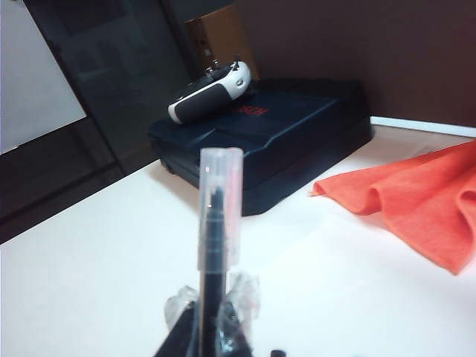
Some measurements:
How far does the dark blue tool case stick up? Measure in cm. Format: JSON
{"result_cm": 9.0}
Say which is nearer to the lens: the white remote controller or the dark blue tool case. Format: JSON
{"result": "dark blue tool case"}
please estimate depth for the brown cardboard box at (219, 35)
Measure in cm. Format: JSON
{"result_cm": 251.6}
